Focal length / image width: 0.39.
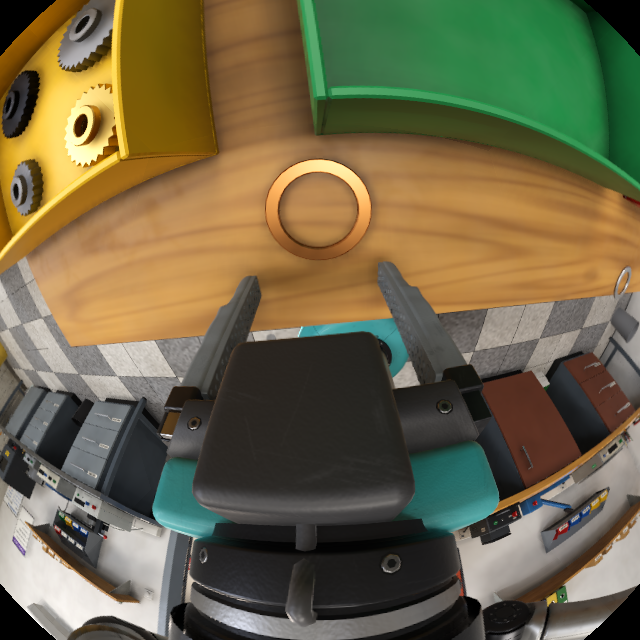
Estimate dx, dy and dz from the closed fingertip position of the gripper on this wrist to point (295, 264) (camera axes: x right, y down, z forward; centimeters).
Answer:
(-1.6, -1.1, 0.5)

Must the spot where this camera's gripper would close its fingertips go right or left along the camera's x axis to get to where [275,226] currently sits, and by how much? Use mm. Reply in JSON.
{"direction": "left", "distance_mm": 27}

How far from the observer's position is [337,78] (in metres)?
0.095

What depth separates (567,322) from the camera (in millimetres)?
1164

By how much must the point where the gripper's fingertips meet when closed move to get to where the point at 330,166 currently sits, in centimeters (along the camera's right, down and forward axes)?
(0.8, -6.4, -3.7)

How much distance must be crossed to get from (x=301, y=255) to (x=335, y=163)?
0.064 meters

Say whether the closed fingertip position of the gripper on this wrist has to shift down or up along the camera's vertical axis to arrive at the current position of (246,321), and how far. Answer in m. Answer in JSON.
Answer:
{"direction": "down", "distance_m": 0.029}

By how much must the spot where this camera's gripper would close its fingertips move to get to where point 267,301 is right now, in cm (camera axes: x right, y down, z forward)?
(-3.9, 1.4, 2.2)

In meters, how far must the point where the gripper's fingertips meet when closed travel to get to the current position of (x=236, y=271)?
0.060

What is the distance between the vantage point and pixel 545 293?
0.184m

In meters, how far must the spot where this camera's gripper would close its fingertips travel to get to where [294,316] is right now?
0.043

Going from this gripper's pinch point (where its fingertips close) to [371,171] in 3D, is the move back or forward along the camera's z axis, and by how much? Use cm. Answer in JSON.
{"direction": "back", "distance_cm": 3.2}

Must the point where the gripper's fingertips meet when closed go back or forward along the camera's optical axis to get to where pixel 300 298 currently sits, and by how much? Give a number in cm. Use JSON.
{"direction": "forward", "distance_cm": 2.1}

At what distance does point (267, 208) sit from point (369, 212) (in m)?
0.064

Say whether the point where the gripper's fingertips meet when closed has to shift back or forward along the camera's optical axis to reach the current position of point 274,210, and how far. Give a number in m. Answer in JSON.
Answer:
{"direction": "back", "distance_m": 0.022}

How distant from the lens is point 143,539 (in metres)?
1.058

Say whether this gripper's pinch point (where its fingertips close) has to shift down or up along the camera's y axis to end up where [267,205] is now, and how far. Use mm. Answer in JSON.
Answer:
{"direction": "up", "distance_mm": 44}

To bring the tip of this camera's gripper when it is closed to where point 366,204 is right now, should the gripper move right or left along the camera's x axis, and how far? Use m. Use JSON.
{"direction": "right", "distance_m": 0.030}

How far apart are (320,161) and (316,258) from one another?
6.4 cm

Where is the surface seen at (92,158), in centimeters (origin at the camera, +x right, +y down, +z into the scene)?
(-15.6, -11.0, 9.3)
